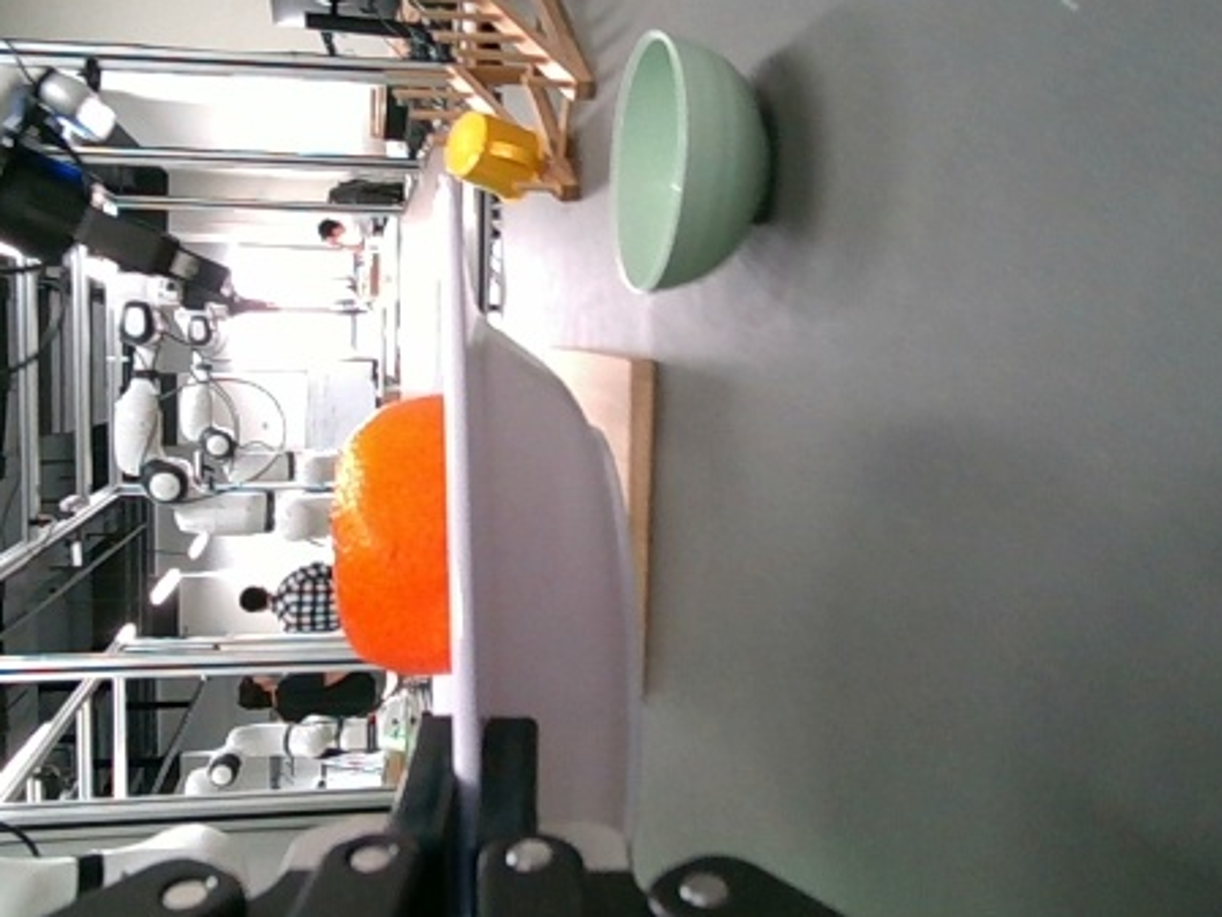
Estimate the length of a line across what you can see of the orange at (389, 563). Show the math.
Physical size ≈ 5.8 cm
Endpoints: (385, 405), (393, 669)
Size in the image = √((393 − 385)² + (669 − 405)²) = 264 px
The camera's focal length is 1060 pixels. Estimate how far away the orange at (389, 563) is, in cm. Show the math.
Depth = focal length × physical size ÷ size in the image = 1060 × 5.8 ÷ 264 = 23.3 cm
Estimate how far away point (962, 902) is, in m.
0.352
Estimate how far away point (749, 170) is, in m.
0.503
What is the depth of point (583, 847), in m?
0.141
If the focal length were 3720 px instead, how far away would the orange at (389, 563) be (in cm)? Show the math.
Depth = focal length × physical size ÷ size in the image = 3720 × 5.8 ÷ 264 = 81.7 cm
